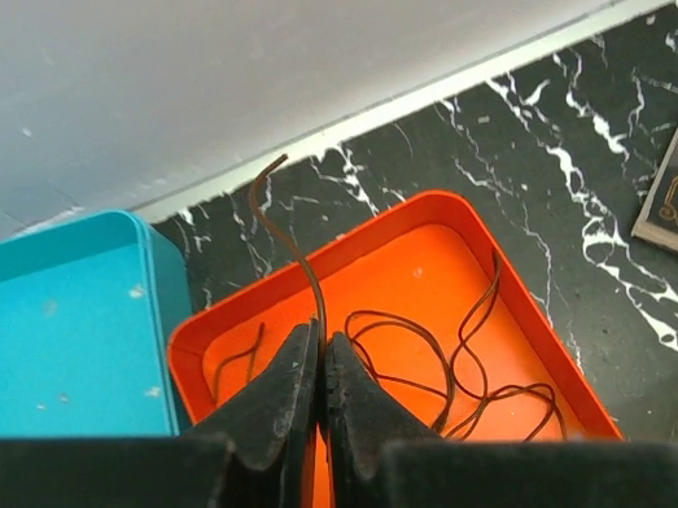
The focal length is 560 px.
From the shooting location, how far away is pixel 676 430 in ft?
1.01

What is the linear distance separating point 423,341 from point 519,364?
5.6 centimetres

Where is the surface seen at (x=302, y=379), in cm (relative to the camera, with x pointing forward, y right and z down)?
(10.4, -0.7, 2.3)

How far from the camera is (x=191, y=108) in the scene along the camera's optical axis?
0.34 meters

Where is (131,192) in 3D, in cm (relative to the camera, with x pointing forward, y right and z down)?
(39.1, -14.6, -4.3)

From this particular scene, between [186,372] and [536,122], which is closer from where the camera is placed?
[186,372]

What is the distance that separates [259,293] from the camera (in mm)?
316

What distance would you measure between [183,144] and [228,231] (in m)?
0.06

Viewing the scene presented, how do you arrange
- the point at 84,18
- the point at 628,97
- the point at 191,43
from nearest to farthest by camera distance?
1. the point at 84,18
2. the point at 191,43
3. the point at 628,97

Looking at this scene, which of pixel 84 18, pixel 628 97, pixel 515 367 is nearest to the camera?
pixel 84 18

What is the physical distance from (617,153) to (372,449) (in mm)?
345

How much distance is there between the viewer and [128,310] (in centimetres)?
36.6

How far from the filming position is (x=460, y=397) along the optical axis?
0.32m

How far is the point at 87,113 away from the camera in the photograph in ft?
1.03

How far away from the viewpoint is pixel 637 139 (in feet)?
1.18

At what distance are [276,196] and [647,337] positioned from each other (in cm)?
24.4

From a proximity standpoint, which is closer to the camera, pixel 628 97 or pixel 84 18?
pixel 84 18

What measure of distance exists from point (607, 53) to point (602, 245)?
0.14m

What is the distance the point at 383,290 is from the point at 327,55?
149mm

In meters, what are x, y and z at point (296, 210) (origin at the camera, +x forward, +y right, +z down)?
(0.375, -0.029, -0.029)

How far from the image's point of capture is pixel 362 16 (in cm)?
32.8

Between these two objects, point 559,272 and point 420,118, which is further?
point 420,118

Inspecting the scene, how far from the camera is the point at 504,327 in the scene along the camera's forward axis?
13.04 inches
